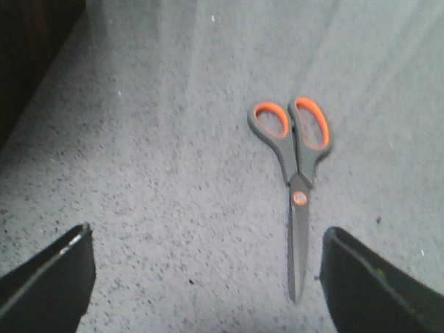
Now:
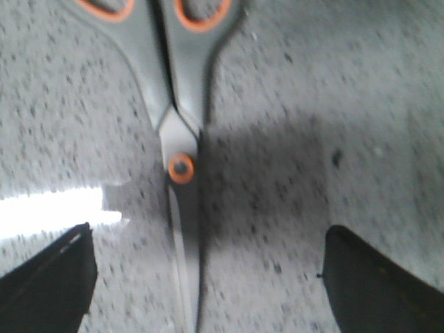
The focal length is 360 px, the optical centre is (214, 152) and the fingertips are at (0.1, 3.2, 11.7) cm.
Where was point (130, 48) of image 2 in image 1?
[282, 147]
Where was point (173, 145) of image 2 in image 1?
[297, 187]
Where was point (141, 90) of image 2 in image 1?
[284, 165]
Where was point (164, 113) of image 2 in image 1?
[293, 176]
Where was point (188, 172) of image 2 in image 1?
[303, 200]
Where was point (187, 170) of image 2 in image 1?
[303, 199]
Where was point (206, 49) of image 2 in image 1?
[316, 155]
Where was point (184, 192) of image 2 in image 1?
[300, 209]
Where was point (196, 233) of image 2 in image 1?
[304, 234]
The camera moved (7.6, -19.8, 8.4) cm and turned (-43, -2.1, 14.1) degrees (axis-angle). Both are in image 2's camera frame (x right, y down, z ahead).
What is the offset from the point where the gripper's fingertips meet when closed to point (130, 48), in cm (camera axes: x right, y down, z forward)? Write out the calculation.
In image 1: (282, 147)
Lens distortion: small
With the camera's turn undone = (282, 147) rotated by (43, 2.1, -14.1) degrees = (278, -222)
Parallax in y = -222 - 48 = -270 px
Pixels from centre = -222 - 152 = -374 px
Depth = (focal length × move down - pixels from centre × move ahead) / parallax = (360 × (-19.8) - (-374) × 8.4) / (-270) = (-7128 - (-3141.6)) / (-270) = -3986.4 / (-270) = 14.8 cm
Right of the camera = (x - centre x) × depth / focal length = (130 - 214) × 14.8 / 360 = -3.5 cm
Down from the camera = (y - centre y) × depth / focal length = (48 - 152) × 14.8 / 360 = -4.3 cm
From the fingertips = (right, down, depth) - fingertips = (-3.5, -4.3, 14.8) - (0.1, 3.2, 11.7) = (-3.6, -7.5, 3.1) cm
Between the fingers? no
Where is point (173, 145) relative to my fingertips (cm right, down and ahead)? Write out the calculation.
In image 1: (297, 187)
Lens distortion: small
With the camera's turn undone = (297, 187) rotated by (43, 2.1, -14.1) degrees = (304, -156)
Parallax in y = -156 - 145 = -301 px
Pixels from centre = -156 - 152 = -308 px
Depth = (focal length × move down - pixels from centre × move ahead) / parallax = (360 × (-19.8) - (-308) × 8.4) / (-301) = (-7128 - (-2587.2)) / (-301) = -4540.8 / (-301) = 15.1 cm
Right of the camera = (x - centre x) × depth / focal length = (173 - 214) × 15.1 / 360 = -1.7 cm
Down from the camera = (y - centre y) × depth / focal length = (145 - 152) × 15.1 / 360 = -0.3 cm
From the fingertips = (right, down, depth) - fingertips = (-1.7, -0.3, 15.1) - (0.1, 3.2, 11.7) = (-1.8, -3.5, 3.4) cm
Between the fingers? no
